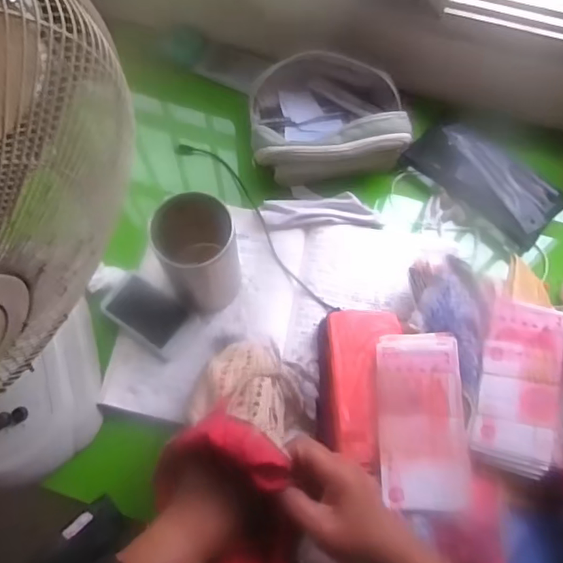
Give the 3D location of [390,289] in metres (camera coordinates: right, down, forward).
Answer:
(0.143, 0.011, 0.698)

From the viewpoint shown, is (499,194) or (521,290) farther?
(499,194)

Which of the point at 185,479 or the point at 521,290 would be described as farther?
the point at 521,290

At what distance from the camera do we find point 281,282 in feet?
2.25

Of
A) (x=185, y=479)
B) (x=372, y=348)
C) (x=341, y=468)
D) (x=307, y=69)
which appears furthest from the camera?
(x=307, y=69)

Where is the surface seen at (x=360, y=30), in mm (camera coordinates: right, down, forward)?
(114, -363, 771)

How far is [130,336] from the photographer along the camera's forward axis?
0.67 meters

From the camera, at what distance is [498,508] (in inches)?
22.38

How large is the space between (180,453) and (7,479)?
10.22 inches

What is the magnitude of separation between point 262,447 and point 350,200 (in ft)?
1.30

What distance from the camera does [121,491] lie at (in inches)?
33.07

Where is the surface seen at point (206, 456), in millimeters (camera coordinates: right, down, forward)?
(-64, 150, 457)

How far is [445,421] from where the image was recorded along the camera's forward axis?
55.5cm

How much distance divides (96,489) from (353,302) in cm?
50.5

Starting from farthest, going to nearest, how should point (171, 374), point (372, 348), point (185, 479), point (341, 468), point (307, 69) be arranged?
point (307, 69) > point (171, 374) > point (372, 348) > point (185, 479) > point (341, 468)

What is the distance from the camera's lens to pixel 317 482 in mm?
423

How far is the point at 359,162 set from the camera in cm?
71.5

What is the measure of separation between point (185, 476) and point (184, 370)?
0.669 ft

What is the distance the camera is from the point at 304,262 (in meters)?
0.69

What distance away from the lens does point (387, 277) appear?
70.5 cm

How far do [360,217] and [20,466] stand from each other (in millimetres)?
515

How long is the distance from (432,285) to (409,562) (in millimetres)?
307

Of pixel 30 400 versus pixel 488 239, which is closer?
pixel 30 400
